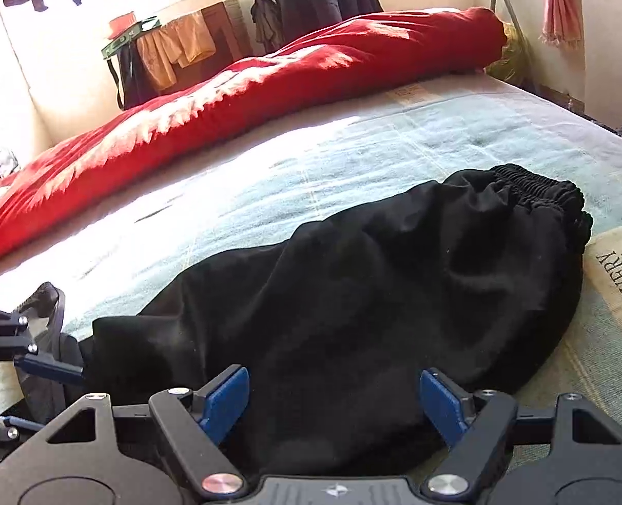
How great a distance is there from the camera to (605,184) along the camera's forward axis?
1.086ft

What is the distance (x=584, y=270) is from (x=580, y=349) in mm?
82

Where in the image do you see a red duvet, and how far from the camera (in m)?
[227,102], 0.718 m

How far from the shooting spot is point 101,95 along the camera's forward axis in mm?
2111

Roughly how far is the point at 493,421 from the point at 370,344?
18.1 centimetres

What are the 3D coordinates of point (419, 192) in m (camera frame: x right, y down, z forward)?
(0.095, -0.054, 0.326)

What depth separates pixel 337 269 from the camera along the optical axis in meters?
0.310

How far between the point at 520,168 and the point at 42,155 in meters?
1.355

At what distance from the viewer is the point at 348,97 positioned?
0.747 metres

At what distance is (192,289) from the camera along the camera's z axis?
0.340 metres

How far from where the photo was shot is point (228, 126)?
736 mm

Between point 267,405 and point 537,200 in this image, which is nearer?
point 267,405

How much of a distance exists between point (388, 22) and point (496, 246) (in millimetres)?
722

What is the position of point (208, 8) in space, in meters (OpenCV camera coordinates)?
(-0.515, -1.190, 1.540)

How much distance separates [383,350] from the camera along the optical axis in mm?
241

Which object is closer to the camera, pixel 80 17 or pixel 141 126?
pixel 141 126

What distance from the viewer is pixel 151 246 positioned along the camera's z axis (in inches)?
19.59

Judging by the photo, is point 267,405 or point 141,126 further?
point 141,126
